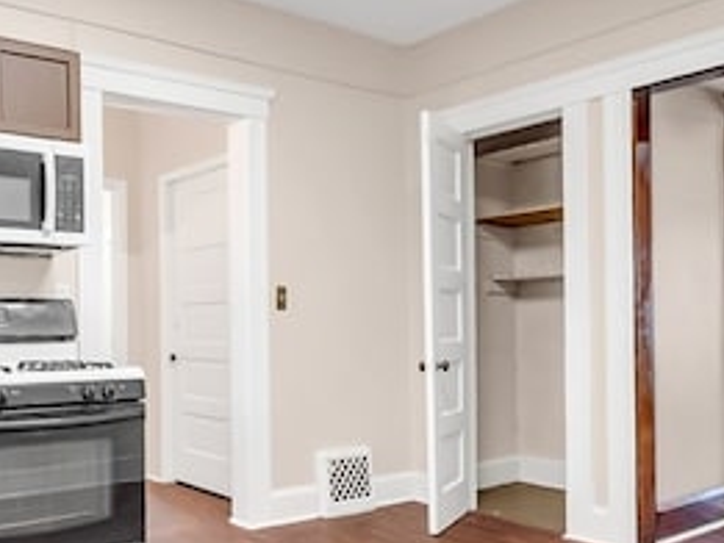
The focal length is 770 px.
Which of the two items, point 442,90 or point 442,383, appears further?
point 442,90

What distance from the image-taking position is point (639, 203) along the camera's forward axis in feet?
12.9

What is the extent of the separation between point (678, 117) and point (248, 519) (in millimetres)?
3063

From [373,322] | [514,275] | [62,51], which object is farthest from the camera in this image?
[514,275]

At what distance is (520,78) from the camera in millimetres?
4314

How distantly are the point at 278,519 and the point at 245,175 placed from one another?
1.79m

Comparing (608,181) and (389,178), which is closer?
(608,181)

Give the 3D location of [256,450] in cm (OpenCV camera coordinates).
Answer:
(-55, 93, 392)

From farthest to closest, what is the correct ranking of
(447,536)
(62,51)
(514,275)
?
1. (514,275)
2. (447,536)
3. (62,51)

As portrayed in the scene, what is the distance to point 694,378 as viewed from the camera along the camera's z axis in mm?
4463

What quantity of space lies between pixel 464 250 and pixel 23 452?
2.73 m

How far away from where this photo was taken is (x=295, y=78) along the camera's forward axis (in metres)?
4.28

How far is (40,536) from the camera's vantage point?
2.30m

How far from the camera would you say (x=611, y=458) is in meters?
3.87

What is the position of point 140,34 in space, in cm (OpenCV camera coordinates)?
(-104, -110, 354)

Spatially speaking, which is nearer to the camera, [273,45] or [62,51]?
[62,51]

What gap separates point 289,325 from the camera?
4138 millimetres

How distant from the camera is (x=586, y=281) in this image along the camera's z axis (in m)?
4.02

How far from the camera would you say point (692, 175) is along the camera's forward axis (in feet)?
15.1

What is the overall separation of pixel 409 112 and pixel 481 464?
230cm

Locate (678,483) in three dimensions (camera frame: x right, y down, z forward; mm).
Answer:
(1537, 1090, 4294)

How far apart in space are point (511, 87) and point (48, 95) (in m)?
2.45

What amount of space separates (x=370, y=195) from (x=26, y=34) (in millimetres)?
2170
